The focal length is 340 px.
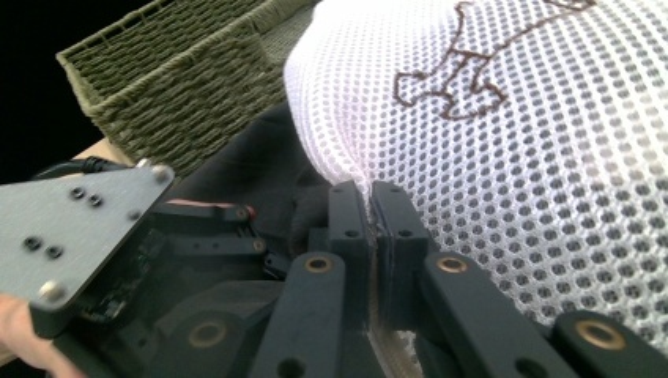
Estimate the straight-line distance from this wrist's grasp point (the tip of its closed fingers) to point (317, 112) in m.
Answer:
0.050

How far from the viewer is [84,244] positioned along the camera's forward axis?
11.4 cm

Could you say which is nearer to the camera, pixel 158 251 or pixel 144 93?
pixel 158 251

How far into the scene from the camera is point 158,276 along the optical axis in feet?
0.553

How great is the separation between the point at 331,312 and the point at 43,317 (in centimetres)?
15.3

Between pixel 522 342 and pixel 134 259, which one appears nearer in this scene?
pixel 522 342

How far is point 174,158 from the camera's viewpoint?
0.961 ft

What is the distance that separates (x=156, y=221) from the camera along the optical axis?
177 millimetres

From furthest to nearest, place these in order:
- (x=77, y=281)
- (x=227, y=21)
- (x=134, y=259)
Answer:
(x=227, y=21) → (x=134, y=259) → (x=77, y=281)

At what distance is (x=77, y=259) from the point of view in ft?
0.366

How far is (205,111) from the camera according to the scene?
0.961 ft

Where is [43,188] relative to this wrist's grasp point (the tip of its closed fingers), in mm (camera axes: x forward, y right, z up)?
(5, -109, 7)

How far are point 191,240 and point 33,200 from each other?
0.077 m

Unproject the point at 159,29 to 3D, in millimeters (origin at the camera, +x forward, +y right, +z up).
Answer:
(460, -235, 216)

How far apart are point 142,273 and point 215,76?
7.24 inches

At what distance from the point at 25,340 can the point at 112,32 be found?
0.394m

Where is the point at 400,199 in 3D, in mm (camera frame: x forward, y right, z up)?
(96, 19, -3)

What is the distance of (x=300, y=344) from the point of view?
5.1cm

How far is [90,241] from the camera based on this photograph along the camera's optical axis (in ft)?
0.377

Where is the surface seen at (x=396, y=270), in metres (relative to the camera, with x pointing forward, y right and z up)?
(0.079, 0.014, -0.019)

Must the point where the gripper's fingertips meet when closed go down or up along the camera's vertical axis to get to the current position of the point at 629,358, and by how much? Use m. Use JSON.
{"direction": "down", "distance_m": 0.018}

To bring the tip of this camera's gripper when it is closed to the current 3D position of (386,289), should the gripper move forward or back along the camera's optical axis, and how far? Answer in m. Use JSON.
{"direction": "back", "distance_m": 0.031}

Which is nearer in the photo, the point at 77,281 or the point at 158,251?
the point at 77,281

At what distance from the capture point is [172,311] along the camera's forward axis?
171 millimetres

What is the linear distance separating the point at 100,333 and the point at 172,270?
40 mm

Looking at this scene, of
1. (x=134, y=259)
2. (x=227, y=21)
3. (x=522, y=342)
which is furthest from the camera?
(x=227, y=21)

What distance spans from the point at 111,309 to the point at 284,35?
253mm
